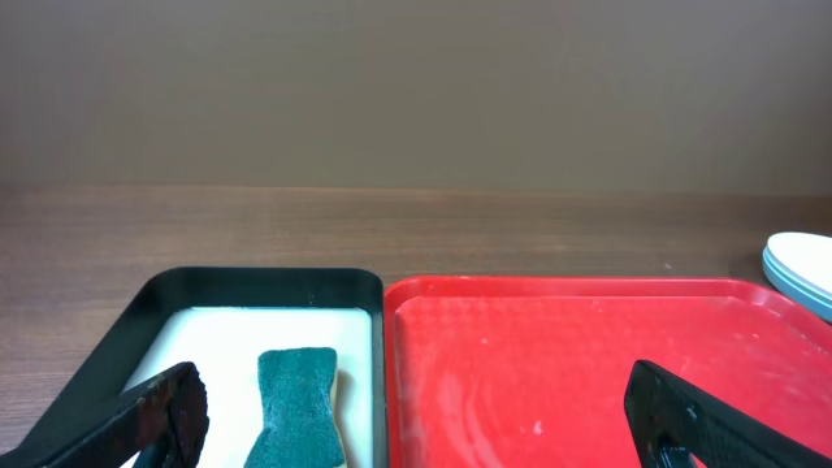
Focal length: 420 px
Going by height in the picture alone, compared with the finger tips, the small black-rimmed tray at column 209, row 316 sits higher.
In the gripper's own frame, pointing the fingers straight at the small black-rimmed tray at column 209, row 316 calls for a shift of 17 cm to the left and 14 cm down.
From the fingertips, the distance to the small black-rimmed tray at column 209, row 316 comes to 31 cm.
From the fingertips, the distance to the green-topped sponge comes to 18 cm.
